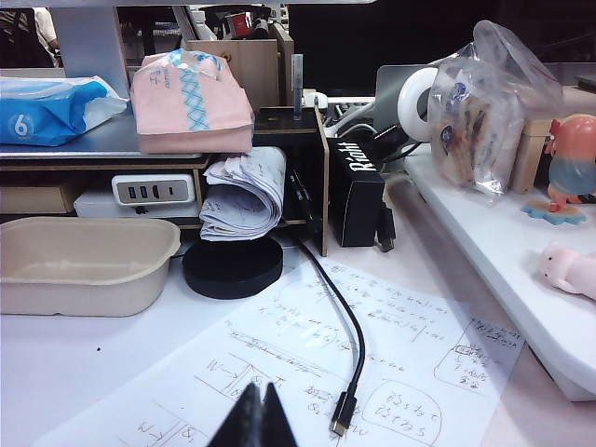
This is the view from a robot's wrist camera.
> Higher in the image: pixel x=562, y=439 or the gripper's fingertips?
The gripper's fingertips
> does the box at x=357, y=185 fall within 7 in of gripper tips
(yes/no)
No
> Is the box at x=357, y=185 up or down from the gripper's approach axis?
Down
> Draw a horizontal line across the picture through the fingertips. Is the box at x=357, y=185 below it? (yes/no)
No
